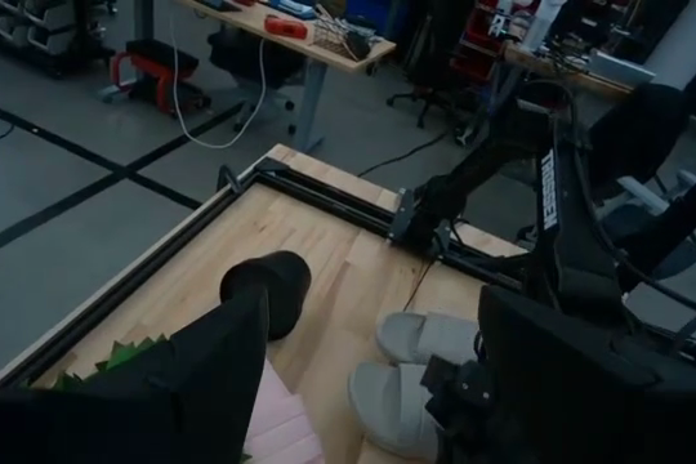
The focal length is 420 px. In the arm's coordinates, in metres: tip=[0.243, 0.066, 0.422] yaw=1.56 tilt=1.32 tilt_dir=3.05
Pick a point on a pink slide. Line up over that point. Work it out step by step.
Pink slide: at (281, 438)
Spot straight below the gripper: below the image
Gap right in the image ~ 0.029 m
Gap up in the image ~ 0.166 m
Image right, in the arm's axes = (cos(yaw), sin(yaw)) = (cos(1.56), sin(1.56)) = (0.011, 1.000)
Image up, in the arm's axes = (-sin(yaw), cos(yaw)) = (-1.000, 0.011)
Move = gap right * image right + gap up * image up = 0.029 * (0.011, 1.000) + 0.166 * (-1.000, 0.011) = (-0.166, 0.031) m
Target = tip + move = (0.243, 0.066) + (-0.166, 0.031) = (0.077, 0.097) m
Length of the move = sqrt((-0.166)**2 + 0.031**2) = 0.169 m
Lined up before the move (within 0.02 m)? 0.169 >= 0.02, so no
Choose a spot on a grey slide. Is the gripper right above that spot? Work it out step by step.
Grey slide: at (388, 393)
Spot straight below the gripper: below the image
Gap right in the image ~ 0.148 m
Gap up in the image ~ 0.224 m
Image right, in the arm's axes = (cos(yaw), sin(yaw)) = (cos(1.56), sin(1.56)) = (0.011, 1.000)
Image up, in the arm's axes = (-sin(yaw), cos(yaw)) = (-1.000, 0.011)
Move = gap right * image right + gap up * image up = 0.148 * (0.011, 1.000) + 0.224 * (-1.000, 0.011) = (-0.222, 0.150) m
Target = tip + move = (0.243, 0.066) + (-0.222, 0.150) = (0.021, 0.216) m
Length of the move = sqrt((-0.222)**2 + 0.150**2) = 0.268 m
Lined up (within 0.02 m)? 0.268 >= 0.02, so no
